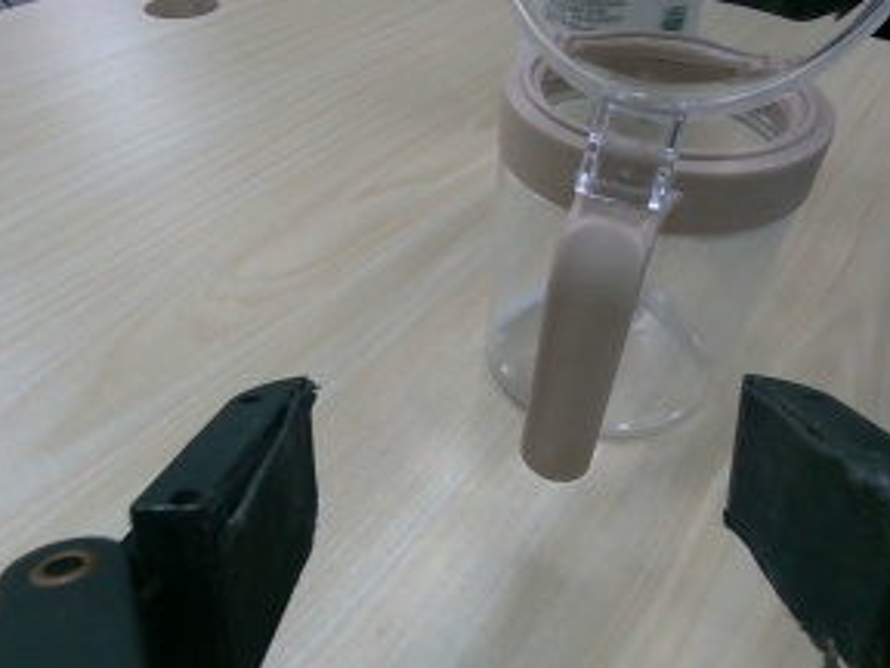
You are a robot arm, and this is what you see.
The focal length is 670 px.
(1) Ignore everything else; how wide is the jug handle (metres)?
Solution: 0.017
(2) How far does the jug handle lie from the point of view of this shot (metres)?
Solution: 0.129
